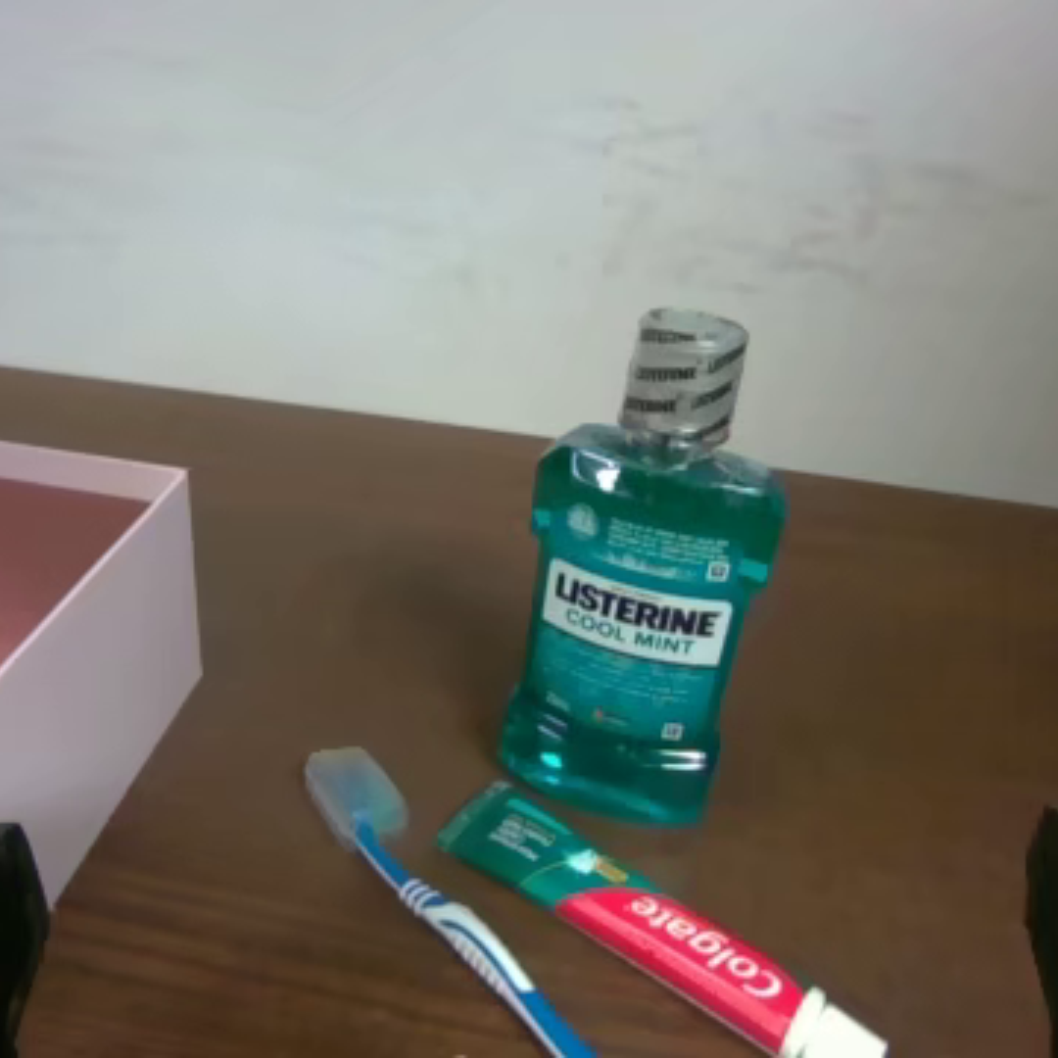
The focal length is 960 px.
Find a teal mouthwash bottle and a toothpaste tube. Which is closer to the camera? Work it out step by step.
Teal mouthwash bottle: pixel (656, 504), depth ≈ 27.7 cm
Toothpaste tube: pixel (504, 836), depth ≈ 31.2 cm
Compare the depths: 27.7 < 31.2
Closer: teal mouthwash bottle
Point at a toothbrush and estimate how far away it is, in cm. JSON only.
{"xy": [348, 783], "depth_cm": 32.9}
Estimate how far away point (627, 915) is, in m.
0.281
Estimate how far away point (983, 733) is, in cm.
40.3
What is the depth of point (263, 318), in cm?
61.6
